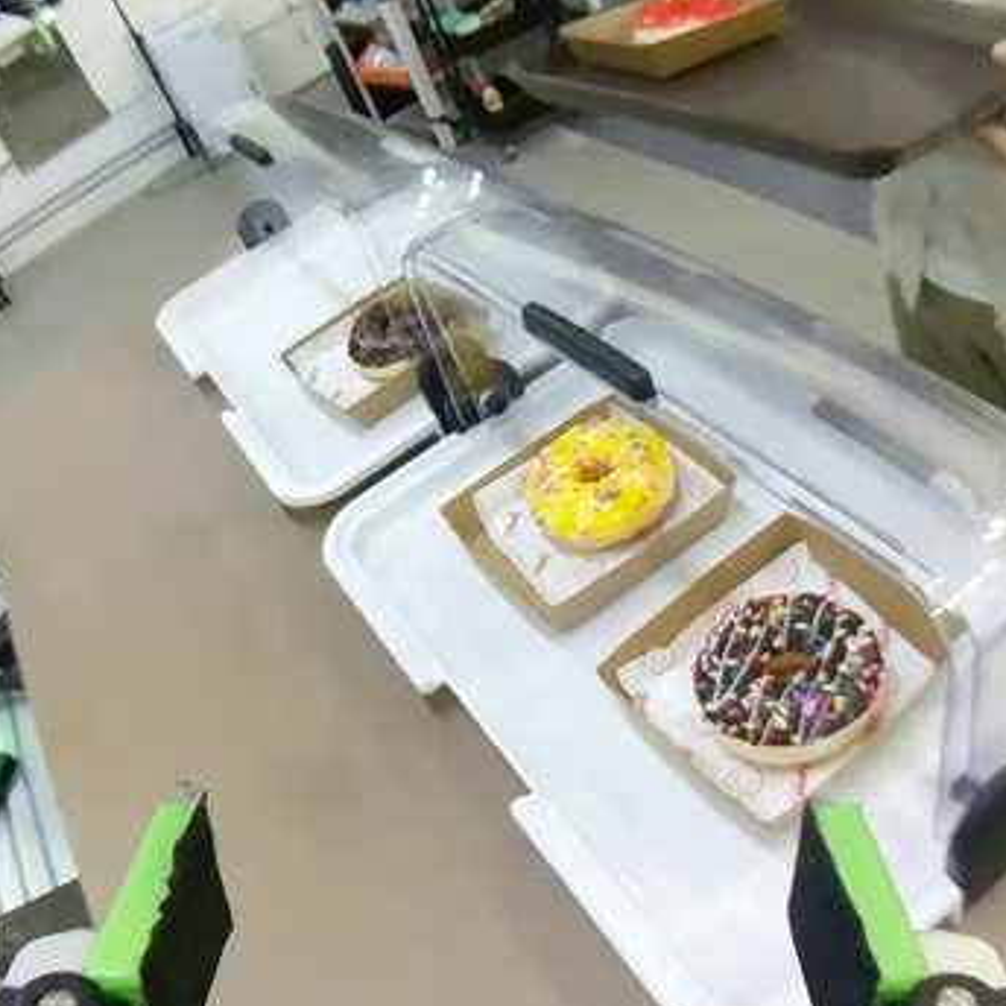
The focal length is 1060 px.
How wide is the yellow donut at (x=603, y=483), so I know how far to open the claw?
Answer: roughly 3.5 inches
How far does the cardboard tray at (x=668, y=542) lie from the point of view of this shot?
Answer: roughly 23.6 inches
Distance from the cardboard tray at (x=668, y=542) to the yellow donut at (x=603, y=483)?
Answer: roughly 2.3 inches
